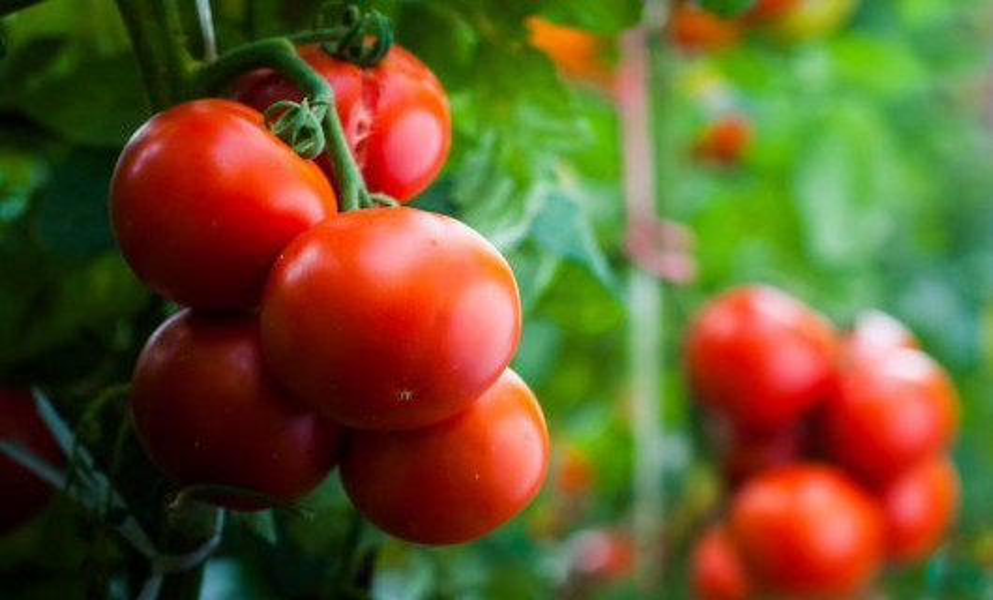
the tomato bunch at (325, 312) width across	13.2 centimeters
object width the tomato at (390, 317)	6.3 centimeters
